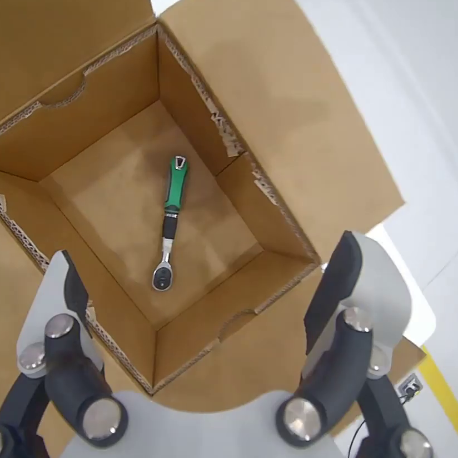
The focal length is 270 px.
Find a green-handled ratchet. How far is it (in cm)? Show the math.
Location: (162, 278)
Endpoints: (160, 291), (179, 155)
Size in pixels = sqrt((179 - 160)^2 + (291 - 155)^2) = 137 px
Actual size ≈ 20.4 cm
Distance from the camera = focal length * actual size / size in pixels = 270 * 20.4 / 137 = 40.2 cm
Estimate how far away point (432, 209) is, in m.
1.28
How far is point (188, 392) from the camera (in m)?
0.26
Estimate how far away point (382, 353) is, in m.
0.08
